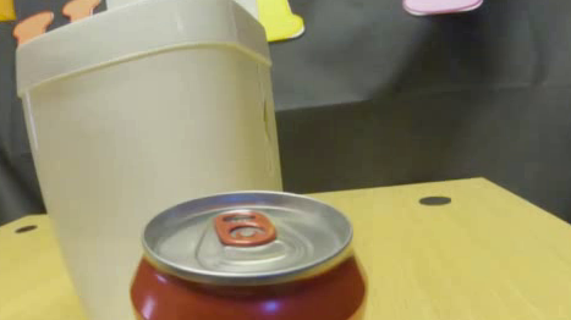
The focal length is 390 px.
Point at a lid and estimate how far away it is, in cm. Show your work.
Position in the image: (241, 238)
Edge pixels: (143, 238), (350, 238)
Apparent size = 350 - 143 = 207 px
Real size ≈ 5.2 cm
Distance from the camera = focal length * real size / apparent size = 390 * 5.2 / 207 = 9.8 cm
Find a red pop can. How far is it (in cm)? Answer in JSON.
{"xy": [247, 287], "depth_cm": 8.2}
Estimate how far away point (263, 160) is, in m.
0.34
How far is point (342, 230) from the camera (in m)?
0.10
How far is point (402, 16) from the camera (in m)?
0.66
